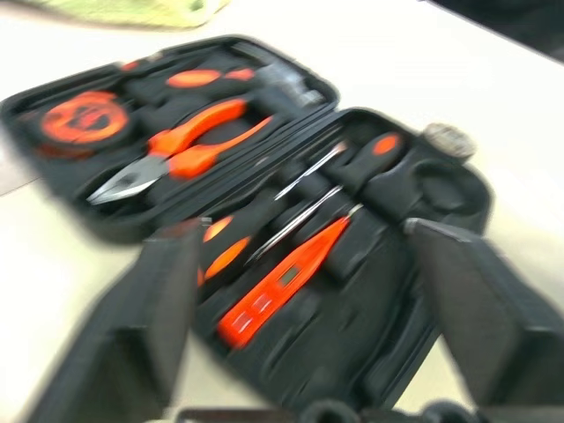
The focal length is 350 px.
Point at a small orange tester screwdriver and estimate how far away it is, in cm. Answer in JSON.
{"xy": [243, 321], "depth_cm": 16.4}
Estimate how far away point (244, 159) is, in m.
0.231
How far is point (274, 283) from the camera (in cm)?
18.1
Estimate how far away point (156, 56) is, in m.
0.291
